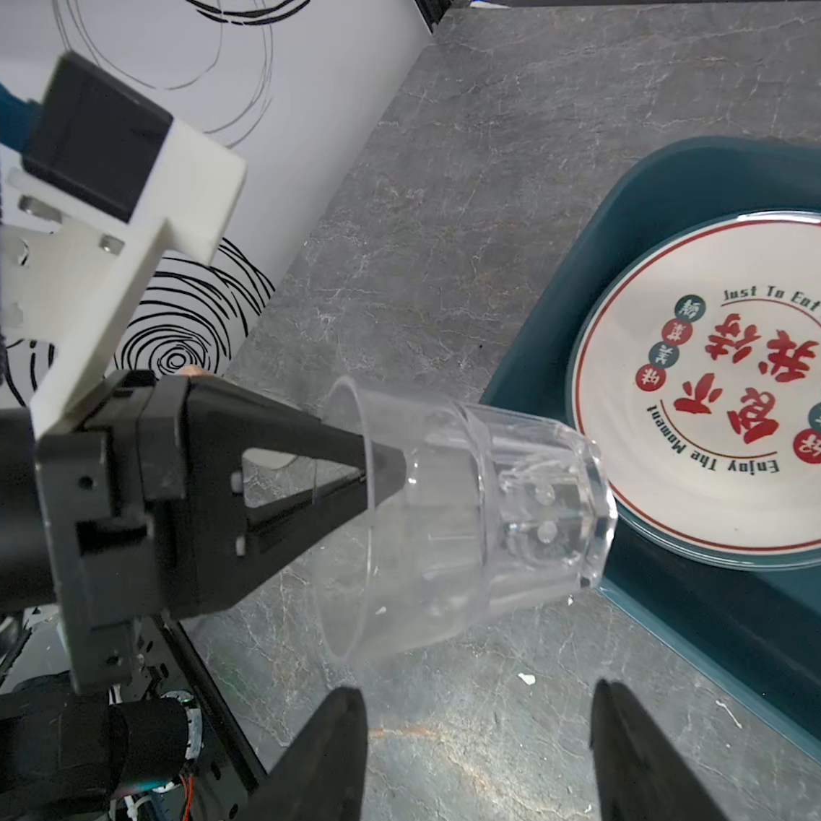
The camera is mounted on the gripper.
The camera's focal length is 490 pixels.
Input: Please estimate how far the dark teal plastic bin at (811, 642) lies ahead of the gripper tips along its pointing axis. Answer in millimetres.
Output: 117
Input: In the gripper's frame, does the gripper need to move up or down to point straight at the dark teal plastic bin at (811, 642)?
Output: down
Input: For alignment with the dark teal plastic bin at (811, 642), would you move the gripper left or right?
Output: right
